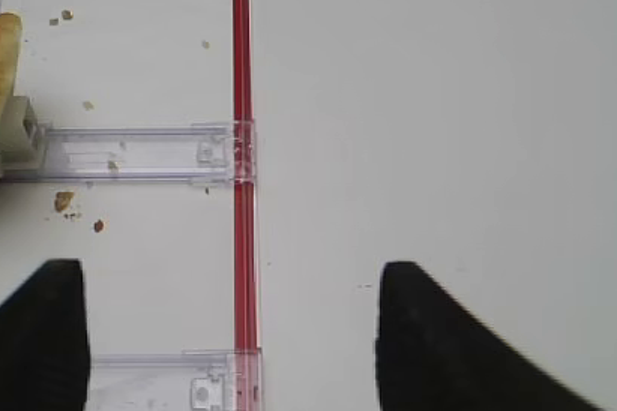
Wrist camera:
- end effector lateral offset to the red strip: 8mm right
- sensor-to-red strip distance: 377mm
